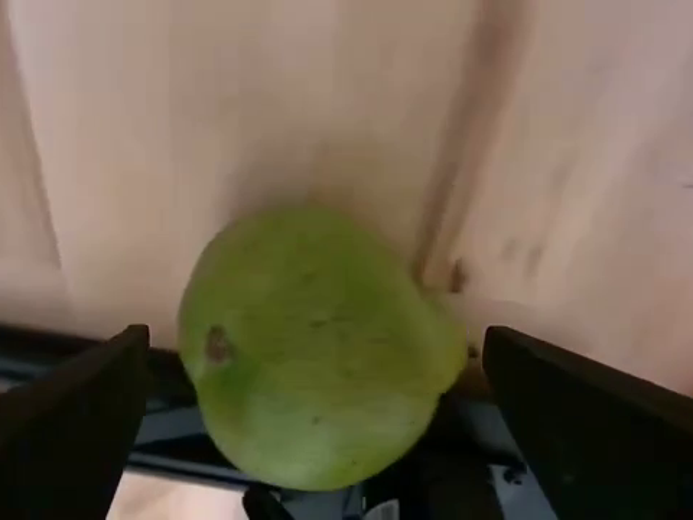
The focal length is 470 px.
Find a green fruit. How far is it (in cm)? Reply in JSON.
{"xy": [314, 347], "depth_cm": 11.2}
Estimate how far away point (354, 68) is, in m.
0.133
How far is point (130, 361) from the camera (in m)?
0.092
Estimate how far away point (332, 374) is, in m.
0.110
